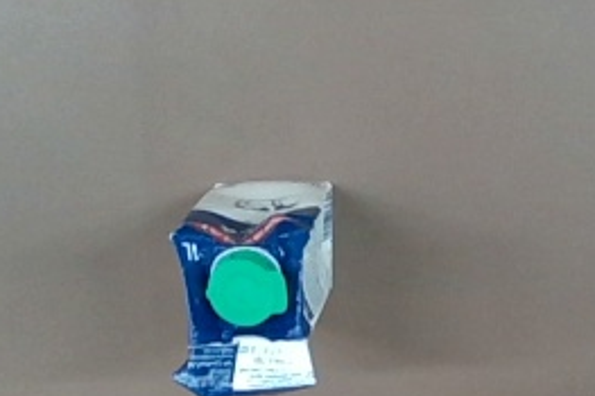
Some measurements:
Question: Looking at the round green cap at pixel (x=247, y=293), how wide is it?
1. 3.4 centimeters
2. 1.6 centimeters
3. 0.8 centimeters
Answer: 1. 3.4 centimeters

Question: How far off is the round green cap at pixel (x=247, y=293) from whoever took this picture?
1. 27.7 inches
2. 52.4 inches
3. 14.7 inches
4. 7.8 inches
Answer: 3. 14.7 inches

